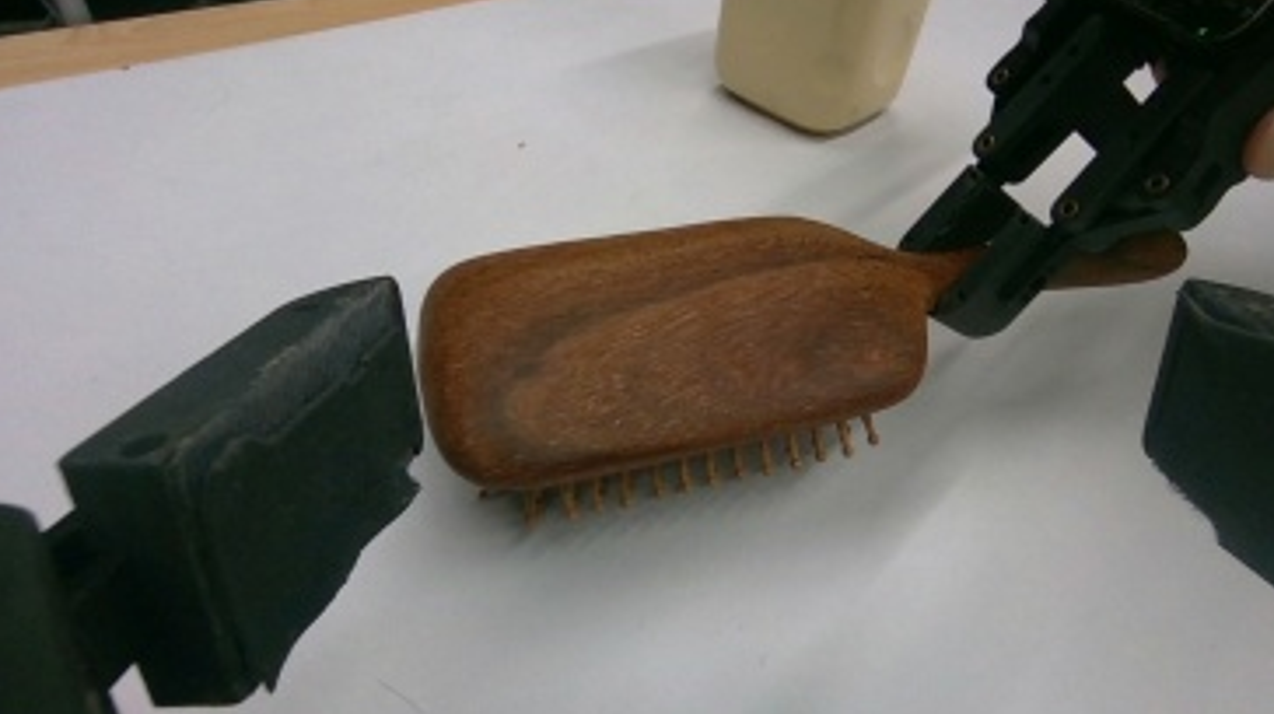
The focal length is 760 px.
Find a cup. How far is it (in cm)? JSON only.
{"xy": [827, 12], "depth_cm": 33.2}
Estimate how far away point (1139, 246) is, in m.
0.21
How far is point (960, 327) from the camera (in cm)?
22.4
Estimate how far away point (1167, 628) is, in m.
0.20
